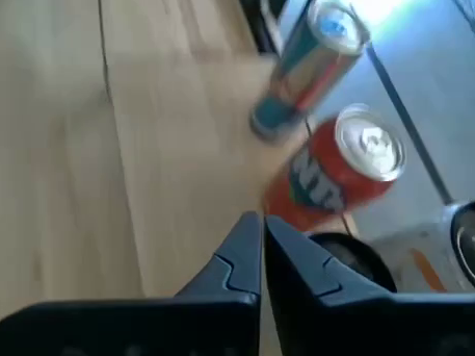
The real-world width of the blue can seen at 328,40 is close to 47 mm.
The estimate for the length of the blue can seen at 328,40 is 135 mm.
Measured from the camera, the blue can seen at 328,40 is 238 mm away.
From where the picture was taken, the red canned beverage seen at 345,168 is about 212 mm away.
